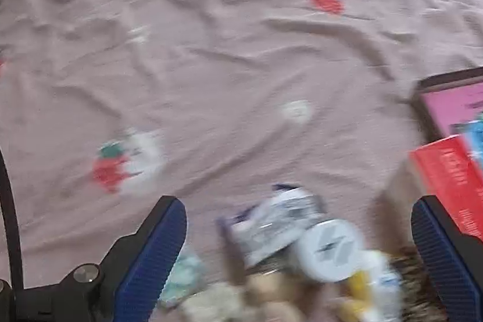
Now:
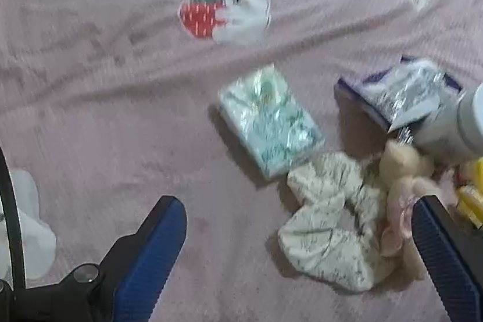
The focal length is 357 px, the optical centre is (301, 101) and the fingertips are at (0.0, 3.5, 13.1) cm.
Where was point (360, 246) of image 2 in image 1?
out of view
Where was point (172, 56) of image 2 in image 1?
[91, 211]
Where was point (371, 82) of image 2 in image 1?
[241, 220]
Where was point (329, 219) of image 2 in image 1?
out of view
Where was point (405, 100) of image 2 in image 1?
[265, 236]
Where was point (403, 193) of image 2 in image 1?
[268, 316]
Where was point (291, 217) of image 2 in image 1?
out of view
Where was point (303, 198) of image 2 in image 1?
out of view
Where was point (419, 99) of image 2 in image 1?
[281, 231]
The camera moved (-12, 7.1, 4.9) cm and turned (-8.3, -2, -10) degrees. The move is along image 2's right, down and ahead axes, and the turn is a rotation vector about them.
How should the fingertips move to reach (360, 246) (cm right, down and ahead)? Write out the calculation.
Same point in image 1: out of view, so can't triangulate
Estimated depth ≈ 24.6 cm
Right of the camera ≈ 4.3 cm
Down from the camera ≈ 10.7 cm
From the fingertips = (right, down, depth) − fingertips = (4.3, 10.7, 24.6) − (0.0, 3.5, 13.1) = (4.3, 7.2, 11.5) cm
If I closed now, would that point be between the fingertips? no
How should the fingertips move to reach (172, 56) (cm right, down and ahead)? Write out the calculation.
Same point in image 1: (91, 211)
Lens distortion: too large to triangulate
Estimated depth ≈ 30.5 cm
Right of the camera ≈ -11.6 cm
Down from the camera ≈ -4.0 cm
From the fingertips = (right, down, depth) − fingertips = (-11.6, -4.0, 30.5) − (0.0, 3.5, 13.1) = (-11.6, -7.5, 17.4) cm
If I closed now, would that point be between the fingertips? no
